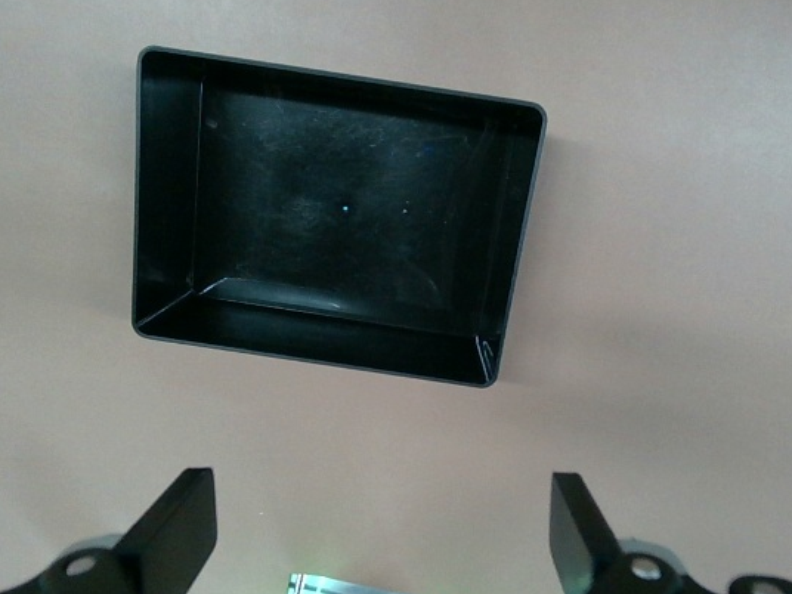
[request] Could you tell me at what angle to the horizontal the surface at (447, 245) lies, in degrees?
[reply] 0
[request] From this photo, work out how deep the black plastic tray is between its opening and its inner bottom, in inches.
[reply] 3.5
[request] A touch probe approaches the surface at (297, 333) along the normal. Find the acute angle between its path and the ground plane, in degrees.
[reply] 3
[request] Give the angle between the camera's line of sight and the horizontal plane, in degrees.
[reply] 73
